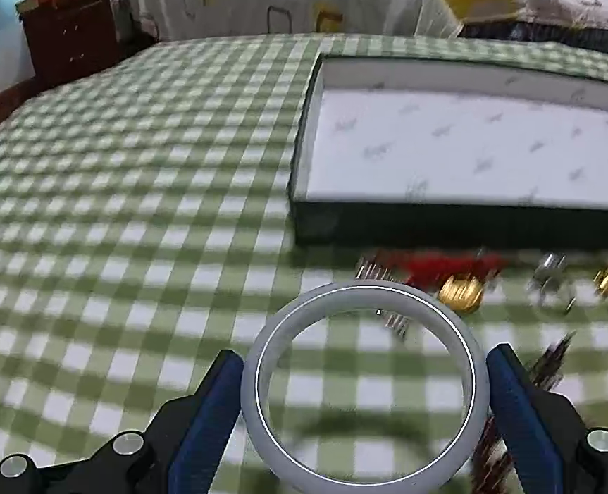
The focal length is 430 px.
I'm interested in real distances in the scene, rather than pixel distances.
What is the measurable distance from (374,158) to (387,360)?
0.509 feet

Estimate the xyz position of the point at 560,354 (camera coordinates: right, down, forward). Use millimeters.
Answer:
(115, 50, 168)

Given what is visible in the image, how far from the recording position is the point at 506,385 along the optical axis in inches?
3.54

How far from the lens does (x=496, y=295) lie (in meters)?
0.200

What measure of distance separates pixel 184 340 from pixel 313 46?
393 millimetres

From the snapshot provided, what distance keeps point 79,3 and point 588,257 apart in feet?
7.082

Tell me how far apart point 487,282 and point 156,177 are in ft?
0.750

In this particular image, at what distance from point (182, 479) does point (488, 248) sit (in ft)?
0.655

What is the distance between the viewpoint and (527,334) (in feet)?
0.596

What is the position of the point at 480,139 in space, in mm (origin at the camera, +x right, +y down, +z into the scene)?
(132, -83, 302)

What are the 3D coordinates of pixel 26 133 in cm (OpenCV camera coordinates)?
(-30.3, -11.8, 38.4)

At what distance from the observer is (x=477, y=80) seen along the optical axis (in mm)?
348

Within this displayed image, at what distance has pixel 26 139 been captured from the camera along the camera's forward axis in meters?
0.373

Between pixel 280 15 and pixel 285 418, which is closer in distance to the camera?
pixel 285 418

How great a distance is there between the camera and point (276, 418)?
166 millimetres

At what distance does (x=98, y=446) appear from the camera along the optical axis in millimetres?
157

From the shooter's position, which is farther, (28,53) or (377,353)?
(28,53)

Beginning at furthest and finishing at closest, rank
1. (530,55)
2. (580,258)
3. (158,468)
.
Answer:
(530,55)
(580,258)
(158,468)

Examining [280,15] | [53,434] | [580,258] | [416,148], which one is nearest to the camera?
[53,434]

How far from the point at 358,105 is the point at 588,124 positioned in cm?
21.4

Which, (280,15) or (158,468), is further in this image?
(280,15)

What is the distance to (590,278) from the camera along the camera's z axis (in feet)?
0.660

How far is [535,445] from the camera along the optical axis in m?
0.069
